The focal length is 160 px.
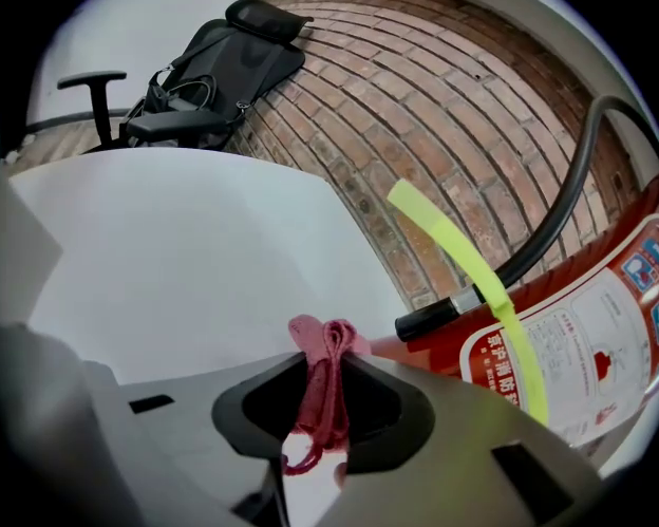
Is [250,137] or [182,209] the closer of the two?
[182,209]

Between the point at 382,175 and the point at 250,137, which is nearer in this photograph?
the point at 382,175

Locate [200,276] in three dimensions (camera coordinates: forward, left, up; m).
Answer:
(0.105, 0.102, -0.009)

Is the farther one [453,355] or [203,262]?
[203,262]

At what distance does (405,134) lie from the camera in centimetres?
27.3

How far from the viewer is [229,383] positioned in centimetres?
5.2

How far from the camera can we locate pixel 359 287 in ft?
0.832

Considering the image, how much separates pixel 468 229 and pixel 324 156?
14.67 inches

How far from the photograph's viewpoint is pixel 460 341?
75 millimetres

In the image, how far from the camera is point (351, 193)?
0.367 metres

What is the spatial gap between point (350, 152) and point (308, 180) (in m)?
0.131

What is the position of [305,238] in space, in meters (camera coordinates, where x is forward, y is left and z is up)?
(0.219, 0.033, 0.035)

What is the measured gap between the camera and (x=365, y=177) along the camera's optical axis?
340mm

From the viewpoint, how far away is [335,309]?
0.626 feet

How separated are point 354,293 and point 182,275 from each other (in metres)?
0.209

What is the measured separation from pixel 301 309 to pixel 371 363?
9.6 centimetres

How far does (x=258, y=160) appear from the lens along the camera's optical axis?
9.06 inches

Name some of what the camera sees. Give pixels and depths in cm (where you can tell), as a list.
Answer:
- bunched pink cloth (324, 356): 9.1 cm
- green tag (467, 260)
